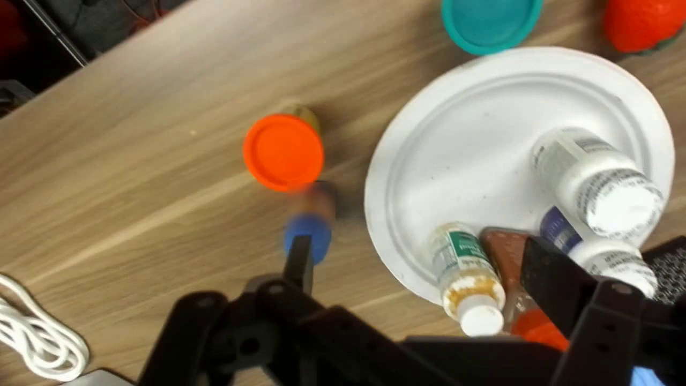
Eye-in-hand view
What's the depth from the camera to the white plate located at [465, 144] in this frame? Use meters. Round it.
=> 0.30m
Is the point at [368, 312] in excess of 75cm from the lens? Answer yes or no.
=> no
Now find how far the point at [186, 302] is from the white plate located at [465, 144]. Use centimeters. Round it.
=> 24cm
